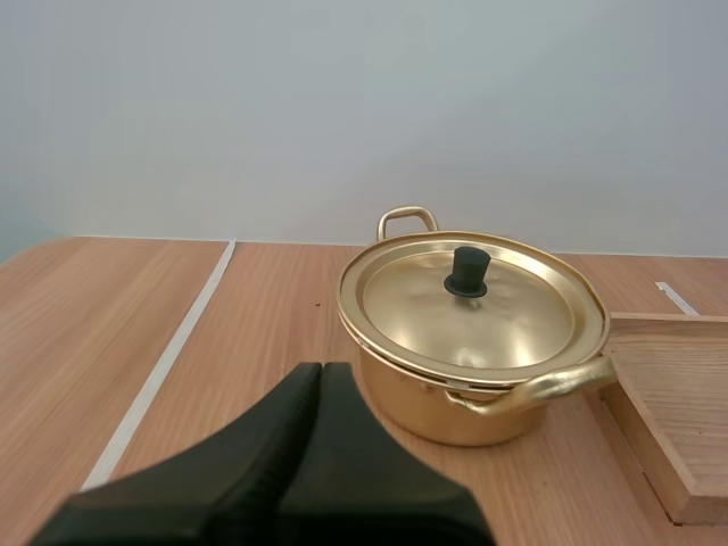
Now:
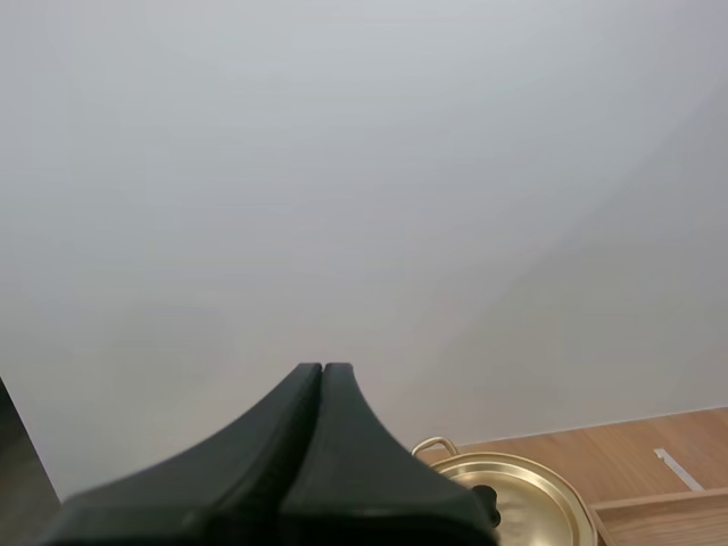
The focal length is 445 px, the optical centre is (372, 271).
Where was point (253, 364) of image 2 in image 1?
[191, 89]
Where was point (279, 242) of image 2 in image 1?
out of view
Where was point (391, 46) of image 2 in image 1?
out of view
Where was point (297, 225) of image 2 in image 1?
out of view
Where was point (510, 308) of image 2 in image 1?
[541, 76]
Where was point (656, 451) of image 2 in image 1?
[658, 283]
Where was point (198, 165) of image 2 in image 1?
out of view
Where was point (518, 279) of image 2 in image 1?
[564, 33]
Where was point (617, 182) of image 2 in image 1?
out of view
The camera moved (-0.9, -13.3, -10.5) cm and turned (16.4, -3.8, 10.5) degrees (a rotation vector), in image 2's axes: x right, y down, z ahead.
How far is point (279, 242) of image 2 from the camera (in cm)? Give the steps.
In image 1: out of view, so can't triangulate
Depth by eye: about 51.1 cm
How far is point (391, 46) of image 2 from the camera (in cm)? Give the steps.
In image 1: out of view, so can't triangulate
Depth by eye: about 45.4 cm
